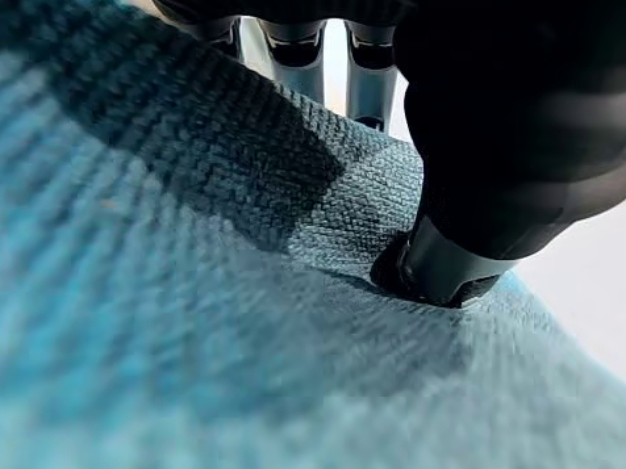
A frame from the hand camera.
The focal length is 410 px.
The spot at pixel (286,285) further away than the spot at pixel (133,348)? True or false?
True
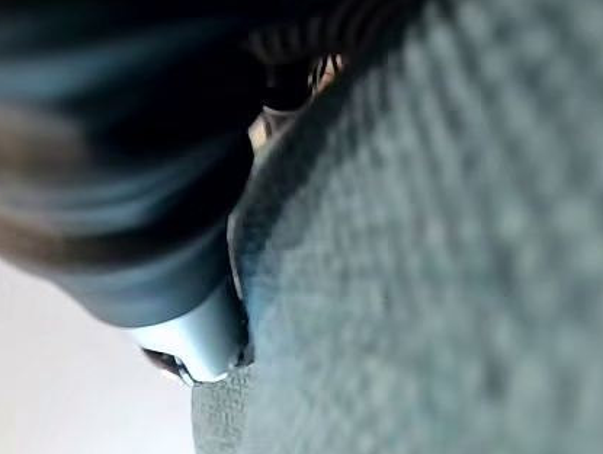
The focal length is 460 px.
The spot at pixel (292,178) further away than the spot at pixel (496,69)? True or false?
True
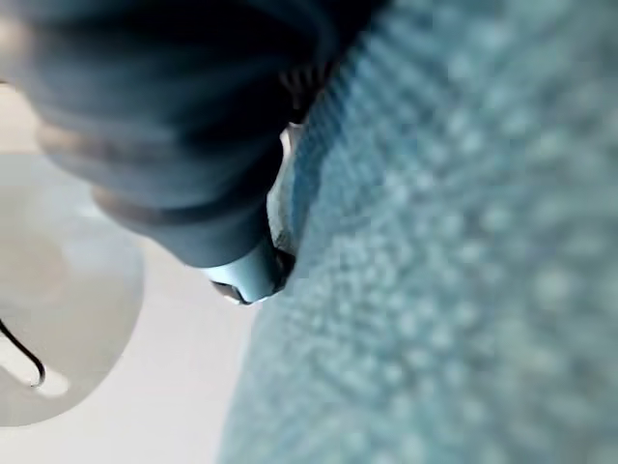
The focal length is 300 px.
The spot at pixel (313,102) further away than the spot at pixel (175,134)? True or false?
True
